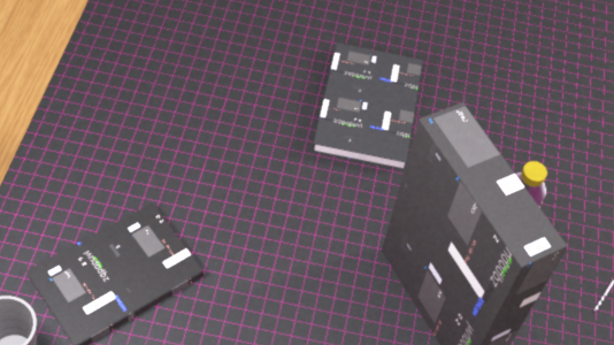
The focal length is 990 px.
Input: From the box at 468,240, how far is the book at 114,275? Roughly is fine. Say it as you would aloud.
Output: forty-five centimetres
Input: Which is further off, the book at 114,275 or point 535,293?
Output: the book at 114,275
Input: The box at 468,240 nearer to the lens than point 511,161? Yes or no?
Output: yes
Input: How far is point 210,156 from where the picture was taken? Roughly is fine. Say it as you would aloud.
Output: one hundred thirty-six centimetres
